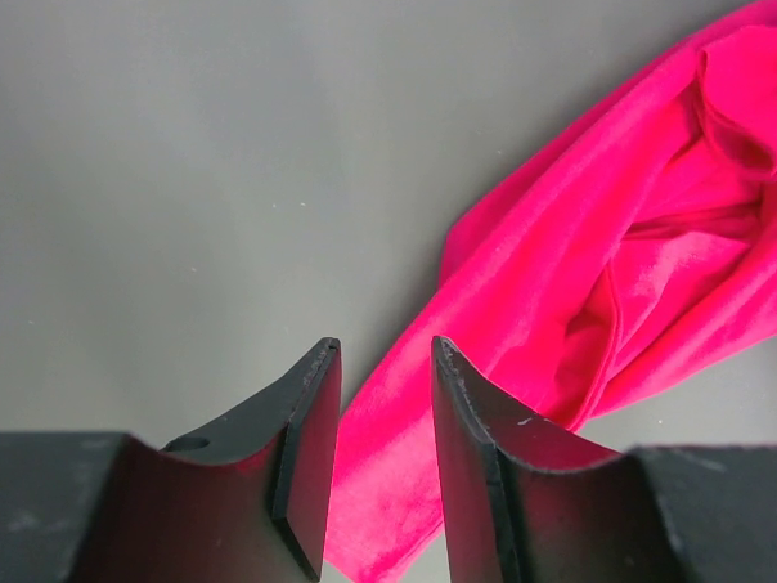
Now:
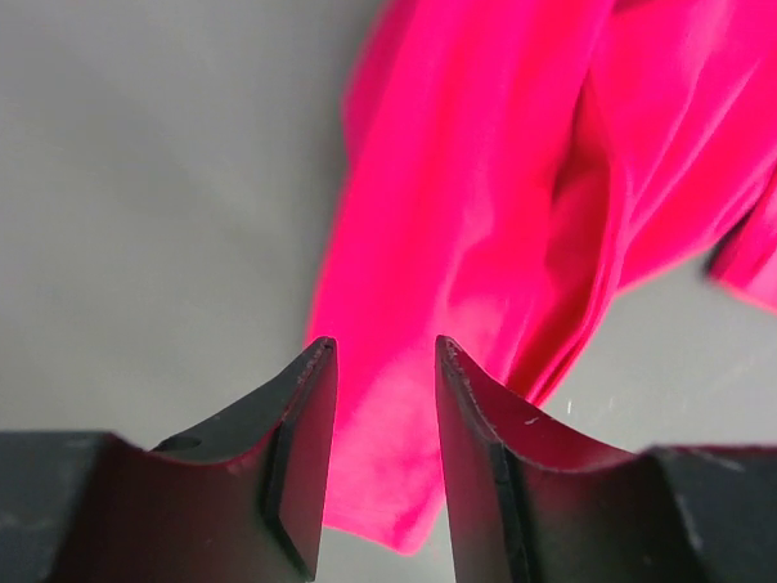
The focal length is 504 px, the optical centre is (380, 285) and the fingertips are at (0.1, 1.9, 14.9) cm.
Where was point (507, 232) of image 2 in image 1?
[534, 347]
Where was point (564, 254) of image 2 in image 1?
[567, 373]
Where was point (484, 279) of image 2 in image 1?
[513, 373]
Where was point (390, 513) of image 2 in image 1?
[374, 552]
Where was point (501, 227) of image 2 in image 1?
[531, 342]
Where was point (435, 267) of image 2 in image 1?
[487, 353]
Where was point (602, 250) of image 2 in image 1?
[596, 375]
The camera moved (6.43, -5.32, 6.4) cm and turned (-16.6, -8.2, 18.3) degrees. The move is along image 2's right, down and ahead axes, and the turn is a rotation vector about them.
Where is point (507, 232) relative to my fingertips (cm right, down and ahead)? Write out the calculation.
Match in image 1: (534, 347)
Lens distortion: small
Corrected for the turn = (534, 347) rotated by (16.6, 8.2, -18.3) degrees = (609, 133)
Parallax in x = 609 - 507 = 102 px
Pixels from centre = 609 - 380 = 229 px
Depth = (focal length * move right - pixels from centre * move ahead) / parallax = (504 * 6.43 - 229 * 6.4) / 102 = (3240.72 - 1465.6) / 102 = 1775.12 / 102 = 17.4 cm
Right of the camera = (x - centre x) * depth / focal length = (507 - 380) * 17.4 / 504 = 4.4 cm
Down from the camera = (y - centre y) * depth / focal length = (232 - 285) * 17.4 / 504 = -1.8 cm
From the fingertips = (right, down, depth) - fingertips = (4.4, -1.8, 17.4) - (0.1, 1.9, 14.9) = (4.3, -3.7, 2.5) cm
Between the fingers? no
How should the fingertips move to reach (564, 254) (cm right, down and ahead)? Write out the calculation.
Match in image 1: (567, 373)
Lens distortion: small
Corrected for the turn = (567, 373) rotated by (16.6, 8.2, -18.3) degrees = (652, 149)
Parallax in y = 149 - 254 = -105 px
Pixels from centre = 149 - 285 = -136 px
Depth = (focal length * move down - pixels from centre * move ahead) / parallax = (504 * (-5.32) - (-136) * 6.4) / (-105) = (-2681.28 - (-870.4)) / (-105) = -1810.88 / (-105) = 17.2 cm
Right of the camera = (x - centre x) * depth / focal length = (564 - 380) * 17.2 / 504 = 6.3 cm
Down from the camera = (y - centre y) * depth / focal length = (254 - 285) * 17.2 / 504 = -1.1 cm
From the fingertips = (right, down, depth) - fingertips = (6.3, -1.1, 17.2) - (0.1, 1.9, 14.9) = (6.2, -3.0, 2.3) cm
Between the fingers? no
